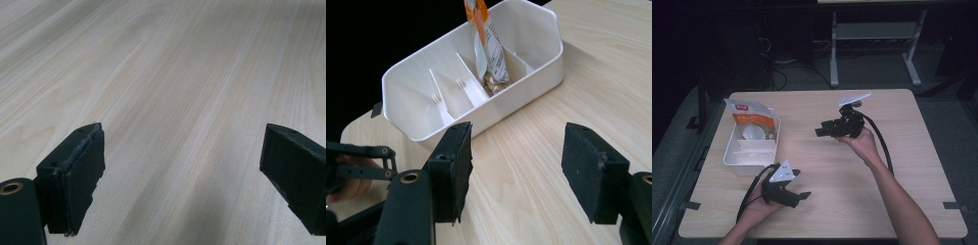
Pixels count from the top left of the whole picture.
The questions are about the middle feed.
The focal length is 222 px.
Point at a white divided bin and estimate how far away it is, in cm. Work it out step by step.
Pixel: (524, 71)
Opposite edges: (393, 124), (558, 27)
Apparent size = sqrt((558 - 393)^2 + (124 - 27)^2) = 191 px
Real size: about 23.1 cm
Distance = focal length * real size / apparent size = 222 * 23.1 / 191 = 26.8 cm
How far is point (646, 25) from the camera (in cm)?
32.7
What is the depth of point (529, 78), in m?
0.27
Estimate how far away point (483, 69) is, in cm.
28.7
